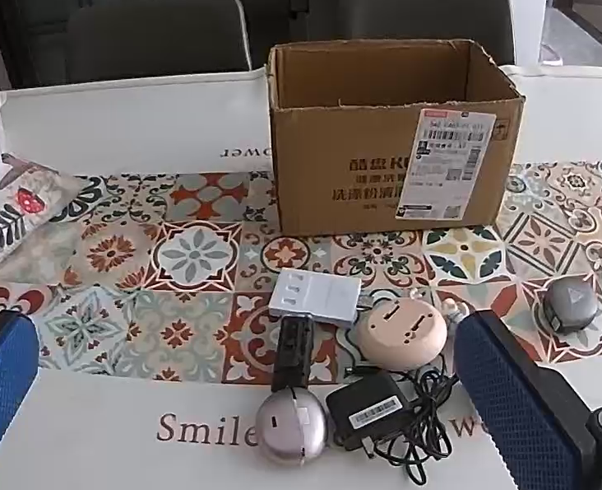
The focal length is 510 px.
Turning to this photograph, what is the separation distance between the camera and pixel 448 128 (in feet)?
1.414

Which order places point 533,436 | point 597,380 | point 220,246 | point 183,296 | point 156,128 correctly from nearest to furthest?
point 533,436
point 597,380
point 183,296
point 220,246
point 156,128

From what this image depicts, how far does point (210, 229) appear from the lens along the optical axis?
0.546 meters

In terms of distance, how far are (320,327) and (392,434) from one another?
0.126 meters

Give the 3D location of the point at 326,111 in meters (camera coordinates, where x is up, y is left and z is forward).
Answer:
(0.113, -0.023, 0.421)

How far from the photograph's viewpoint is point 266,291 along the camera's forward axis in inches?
18.88

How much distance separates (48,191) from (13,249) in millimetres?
82

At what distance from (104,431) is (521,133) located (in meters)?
0.629

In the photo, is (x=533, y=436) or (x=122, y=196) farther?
(x=122, y=196)

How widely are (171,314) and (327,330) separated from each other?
145 mm

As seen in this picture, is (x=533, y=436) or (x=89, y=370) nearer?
(x=533, y=436)

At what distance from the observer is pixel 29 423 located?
14.51 inches

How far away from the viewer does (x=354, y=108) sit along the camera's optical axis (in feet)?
1.374

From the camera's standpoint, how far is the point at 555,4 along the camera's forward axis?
329.7 centimetres

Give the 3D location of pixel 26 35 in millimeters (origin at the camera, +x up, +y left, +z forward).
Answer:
(818, 1094, 1680)

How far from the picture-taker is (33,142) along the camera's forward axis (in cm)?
69.7

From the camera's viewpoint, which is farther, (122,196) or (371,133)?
(122,196)

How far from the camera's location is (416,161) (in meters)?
0.456

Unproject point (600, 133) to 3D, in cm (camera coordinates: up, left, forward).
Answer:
(14.8, -45.8, 65.5)

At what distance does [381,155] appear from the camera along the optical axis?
0.452 meters

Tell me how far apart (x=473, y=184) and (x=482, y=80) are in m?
0.126

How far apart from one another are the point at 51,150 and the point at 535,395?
0.743m

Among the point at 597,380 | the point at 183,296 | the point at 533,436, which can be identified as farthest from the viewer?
the point at 183,296
